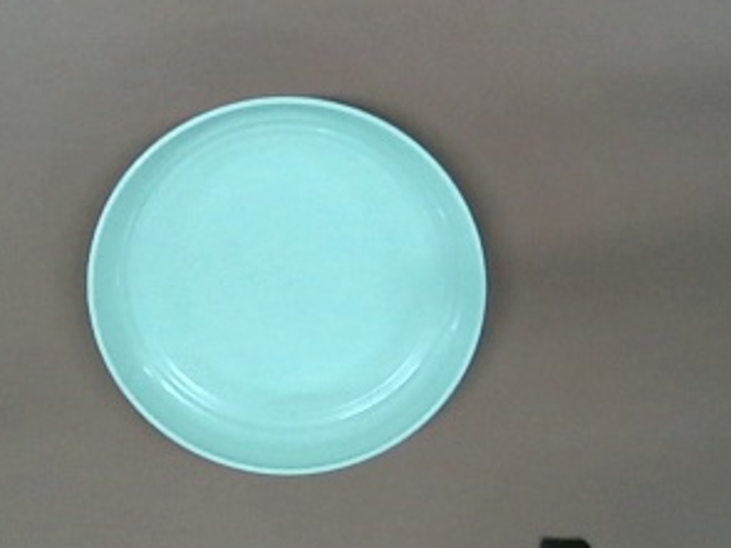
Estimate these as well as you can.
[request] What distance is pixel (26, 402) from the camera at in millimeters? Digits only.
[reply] 521
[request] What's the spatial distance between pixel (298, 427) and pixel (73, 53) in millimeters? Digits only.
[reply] 227
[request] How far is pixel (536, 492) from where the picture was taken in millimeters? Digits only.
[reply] 546
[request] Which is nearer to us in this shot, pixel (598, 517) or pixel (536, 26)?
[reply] pixel (536, 26)
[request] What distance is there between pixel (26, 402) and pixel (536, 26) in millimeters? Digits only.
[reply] 335
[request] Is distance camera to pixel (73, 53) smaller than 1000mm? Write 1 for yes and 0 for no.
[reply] 1
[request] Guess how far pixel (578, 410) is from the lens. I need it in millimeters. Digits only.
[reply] 531
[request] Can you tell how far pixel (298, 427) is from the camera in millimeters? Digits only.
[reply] 520
